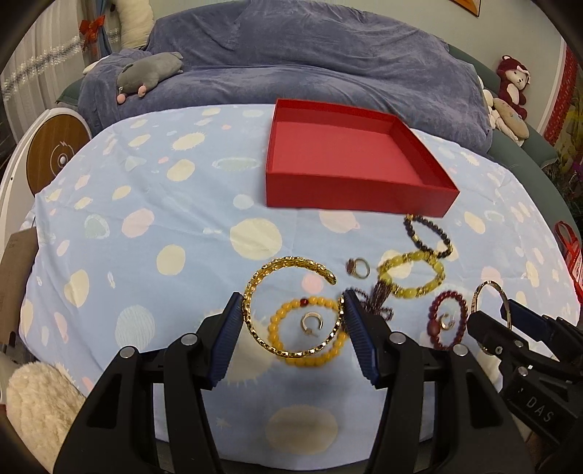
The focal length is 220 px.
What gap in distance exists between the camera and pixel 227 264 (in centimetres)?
20.1

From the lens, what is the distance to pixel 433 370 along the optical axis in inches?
2.22

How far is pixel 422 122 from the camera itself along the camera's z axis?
2.656ft

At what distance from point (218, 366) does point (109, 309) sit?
17.7 centimetres

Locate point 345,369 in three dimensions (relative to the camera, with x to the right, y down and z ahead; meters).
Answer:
(0.042, 0.104, 0.149)

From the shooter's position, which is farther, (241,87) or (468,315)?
(241,87)

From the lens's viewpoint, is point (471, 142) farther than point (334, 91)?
Yes

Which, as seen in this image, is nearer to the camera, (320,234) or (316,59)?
(320,234)

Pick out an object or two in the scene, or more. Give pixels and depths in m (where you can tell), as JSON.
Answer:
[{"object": "gold chain cuff", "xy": [255, 291]}, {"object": "spotted blue cloth", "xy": [146, 226], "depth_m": 0.221}, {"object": "yellow bead bracelet", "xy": [309, 359]}]

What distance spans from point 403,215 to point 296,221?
138 mm

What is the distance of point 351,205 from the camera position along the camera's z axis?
24.5 cm

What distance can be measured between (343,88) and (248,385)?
101.0 centimetres

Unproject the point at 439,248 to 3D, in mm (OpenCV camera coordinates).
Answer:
(180, 14, 231)

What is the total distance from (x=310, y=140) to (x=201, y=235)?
24.1 centimetres

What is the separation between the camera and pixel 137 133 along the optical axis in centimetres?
37.7

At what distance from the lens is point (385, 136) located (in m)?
0.40

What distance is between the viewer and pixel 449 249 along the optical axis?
0.22m

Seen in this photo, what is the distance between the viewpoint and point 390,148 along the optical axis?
366 millimetres
